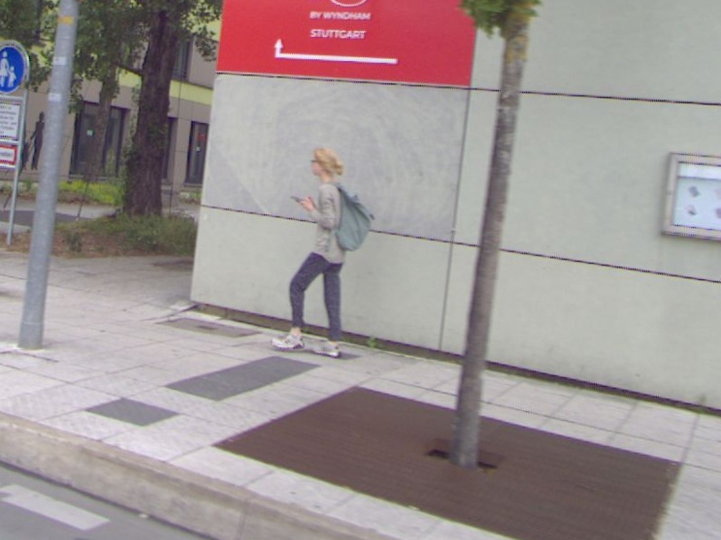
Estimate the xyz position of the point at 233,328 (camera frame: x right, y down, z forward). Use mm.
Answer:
(-1187, 523, 8904)

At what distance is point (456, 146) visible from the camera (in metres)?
8.11

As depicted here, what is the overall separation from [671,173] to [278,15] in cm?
357

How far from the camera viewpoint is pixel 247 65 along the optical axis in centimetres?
881

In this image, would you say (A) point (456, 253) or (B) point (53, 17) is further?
(B) point (53, 17)

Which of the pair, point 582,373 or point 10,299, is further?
point 10,299

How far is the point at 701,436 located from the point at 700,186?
176cm

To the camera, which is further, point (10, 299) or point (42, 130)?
point (42, 130)

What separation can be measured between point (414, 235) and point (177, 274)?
4673mm

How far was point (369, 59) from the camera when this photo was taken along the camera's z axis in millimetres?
8359

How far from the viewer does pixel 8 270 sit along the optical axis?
1017cm

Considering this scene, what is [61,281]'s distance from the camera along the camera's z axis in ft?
32.7

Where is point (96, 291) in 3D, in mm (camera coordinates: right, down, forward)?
(-2734, 228, 9699)

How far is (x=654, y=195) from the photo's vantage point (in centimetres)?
763

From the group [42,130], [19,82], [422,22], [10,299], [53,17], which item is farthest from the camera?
[42,130]

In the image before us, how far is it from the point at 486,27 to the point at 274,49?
12.7 ft

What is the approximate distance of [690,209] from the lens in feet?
24.7

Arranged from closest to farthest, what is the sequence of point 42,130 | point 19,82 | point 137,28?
point 19,82 → point 137,28 → point 42,130

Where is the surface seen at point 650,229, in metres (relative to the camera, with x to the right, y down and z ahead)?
(2.12, -0.31, 7.65)

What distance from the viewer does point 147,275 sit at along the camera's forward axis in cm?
1123

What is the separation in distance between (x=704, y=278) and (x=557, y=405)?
56.7 inches

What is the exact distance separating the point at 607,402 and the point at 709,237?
1376 millimetres

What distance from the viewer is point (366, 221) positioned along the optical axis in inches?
296
